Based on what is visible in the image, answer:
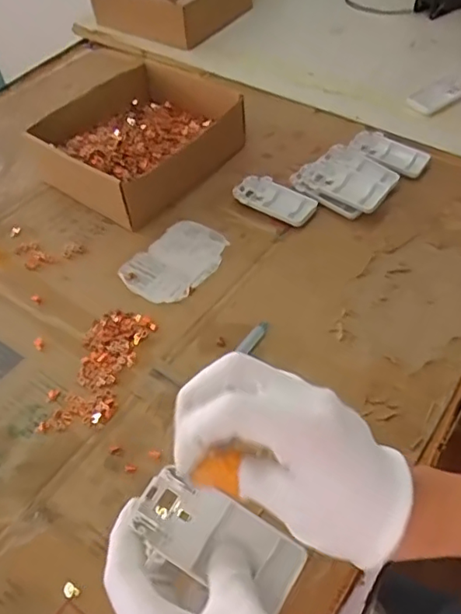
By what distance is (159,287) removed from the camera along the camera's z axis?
23.03 inches

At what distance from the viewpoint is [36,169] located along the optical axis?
0.72 m

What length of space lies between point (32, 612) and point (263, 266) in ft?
1.21

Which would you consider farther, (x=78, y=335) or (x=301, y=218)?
(x=301, y=218)

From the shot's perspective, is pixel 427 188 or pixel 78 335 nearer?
pixel 78 335

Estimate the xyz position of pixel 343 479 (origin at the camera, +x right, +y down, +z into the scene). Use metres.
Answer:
(0.055, 0.084, 0.277)

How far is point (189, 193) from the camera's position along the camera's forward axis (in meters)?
0.68

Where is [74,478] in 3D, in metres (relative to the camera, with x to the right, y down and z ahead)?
(-0.126, 0.139, 0.460)

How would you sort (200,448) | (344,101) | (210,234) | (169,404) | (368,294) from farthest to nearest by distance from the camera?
(344,101)
(210,234)
(368,294)
(169,404)
(200,448)

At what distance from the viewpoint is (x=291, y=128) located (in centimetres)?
73.5

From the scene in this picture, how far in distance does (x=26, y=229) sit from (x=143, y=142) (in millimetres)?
169

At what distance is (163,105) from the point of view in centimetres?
75.6

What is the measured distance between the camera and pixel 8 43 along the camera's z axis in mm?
1330

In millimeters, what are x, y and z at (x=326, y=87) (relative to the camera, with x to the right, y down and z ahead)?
(135, -306, 787)

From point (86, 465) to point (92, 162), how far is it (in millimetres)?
346

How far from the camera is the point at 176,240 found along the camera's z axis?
625 mm

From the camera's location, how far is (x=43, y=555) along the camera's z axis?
424 millimetres

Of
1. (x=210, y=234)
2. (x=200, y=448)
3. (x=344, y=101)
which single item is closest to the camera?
(x=200, y=448)

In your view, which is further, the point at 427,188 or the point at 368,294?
the point at 427,188

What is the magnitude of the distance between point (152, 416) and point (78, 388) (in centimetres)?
7.4

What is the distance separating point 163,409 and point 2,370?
0.16m

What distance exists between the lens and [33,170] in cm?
71.8

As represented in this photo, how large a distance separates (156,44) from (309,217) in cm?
44.9
